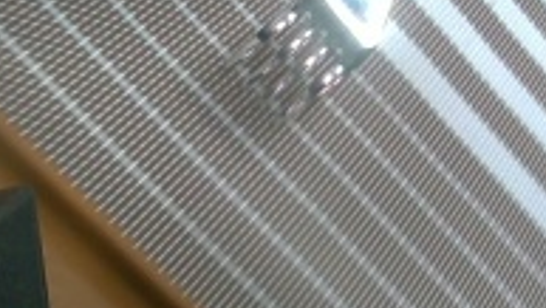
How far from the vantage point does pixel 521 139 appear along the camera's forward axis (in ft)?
0.61

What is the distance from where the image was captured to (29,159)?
11.8 cm

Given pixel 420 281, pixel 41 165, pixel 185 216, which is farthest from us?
pixel 420 281

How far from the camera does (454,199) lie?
169 mm

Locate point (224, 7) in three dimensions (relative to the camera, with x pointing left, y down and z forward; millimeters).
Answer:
(12, -37, 155)

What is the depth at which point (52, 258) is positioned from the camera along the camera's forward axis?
12.2 cm

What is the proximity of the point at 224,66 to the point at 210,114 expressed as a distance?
0.01 metres

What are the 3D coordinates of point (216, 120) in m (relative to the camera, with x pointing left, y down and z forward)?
(0.013, -0.008, 0.147)

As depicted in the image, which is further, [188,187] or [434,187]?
[434,187]

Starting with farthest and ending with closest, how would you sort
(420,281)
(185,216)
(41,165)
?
(420,281), (185,216), (41,165)

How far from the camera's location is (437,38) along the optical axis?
18.1 centimetres

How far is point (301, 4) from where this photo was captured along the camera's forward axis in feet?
0.54

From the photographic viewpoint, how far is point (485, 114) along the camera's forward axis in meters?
0.18

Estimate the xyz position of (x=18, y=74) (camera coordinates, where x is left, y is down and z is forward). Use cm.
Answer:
(5.4, -1.7, 13.1)

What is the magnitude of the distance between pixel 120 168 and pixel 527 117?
0.12 m

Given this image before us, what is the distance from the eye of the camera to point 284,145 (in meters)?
0.15

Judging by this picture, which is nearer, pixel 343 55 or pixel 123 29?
pixel 123 29

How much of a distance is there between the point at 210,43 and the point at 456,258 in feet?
0.28

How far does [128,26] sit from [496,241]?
0.11 m

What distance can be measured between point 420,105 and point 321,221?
0.155 feet

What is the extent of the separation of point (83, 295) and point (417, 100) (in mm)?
102

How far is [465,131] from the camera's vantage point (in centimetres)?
17.7
